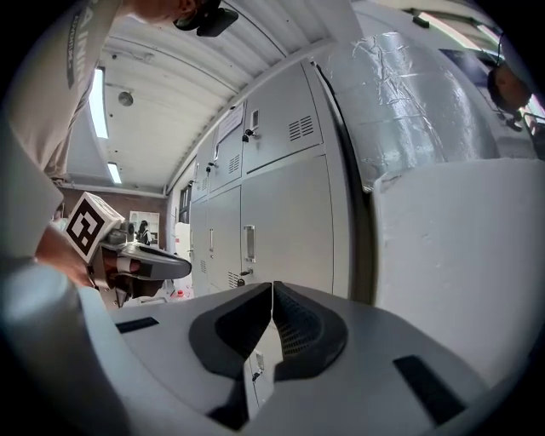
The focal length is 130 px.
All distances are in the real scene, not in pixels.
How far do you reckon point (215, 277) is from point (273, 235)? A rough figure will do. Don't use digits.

forty centimetres

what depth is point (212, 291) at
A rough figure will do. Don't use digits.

fifty-five centimetres

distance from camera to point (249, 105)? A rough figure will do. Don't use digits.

forty-six centimetres

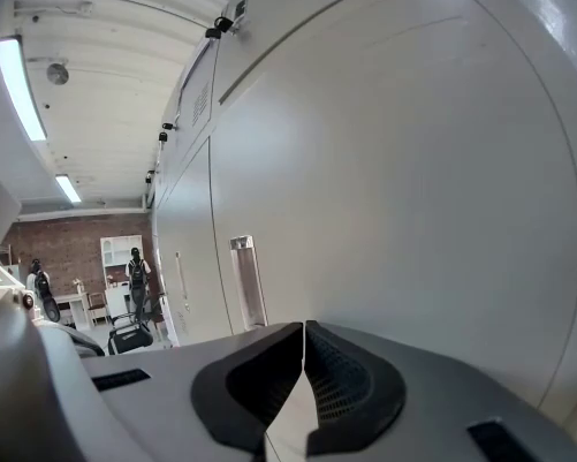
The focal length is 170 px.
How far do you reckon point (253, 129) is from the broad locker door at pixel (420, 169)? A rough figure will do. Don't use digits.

fourteen centimetres

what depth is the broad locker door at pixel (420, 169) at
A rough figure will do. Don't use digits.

seven centimetres

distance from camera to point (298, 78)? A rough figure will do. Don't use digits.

eleven centimetres

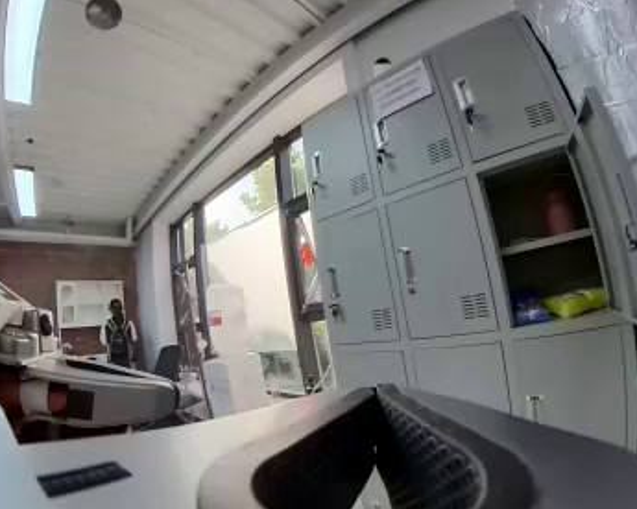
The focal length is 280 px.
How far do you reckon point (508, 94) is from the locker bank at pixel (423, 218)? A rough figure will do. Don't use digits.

forty-three centimetres

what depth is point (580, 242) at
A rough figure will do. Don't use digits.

sixty-four centimetres

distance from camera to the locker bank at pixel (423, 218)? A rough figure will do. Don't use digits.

seventy-five centimetres

